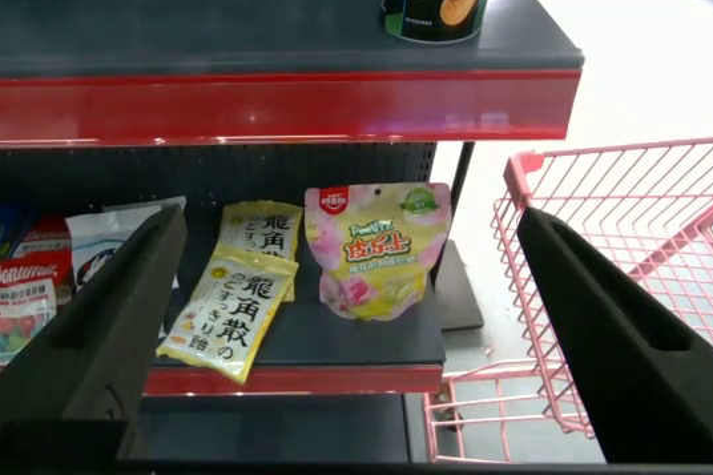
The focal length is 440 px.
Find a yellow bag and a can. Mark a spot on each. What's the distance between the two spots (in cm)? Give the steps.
Yellow bag: at (221, 323), depth: about 58.2 cm
Can: at (434, 20), depth: about 25.1 cm
Difference across the image: about 30.9 cm
Depth difference = 58.2 - 25.1 = 33.1 cm
Distance = sqrt(difference across the image^2 + depth difference^2) = sqrt(30.9^2 + 33.1^2) = 45.3 cm
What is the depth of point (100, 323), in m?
0.08
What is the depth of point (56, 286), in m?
0.61
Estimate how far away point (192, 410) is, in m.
0.93
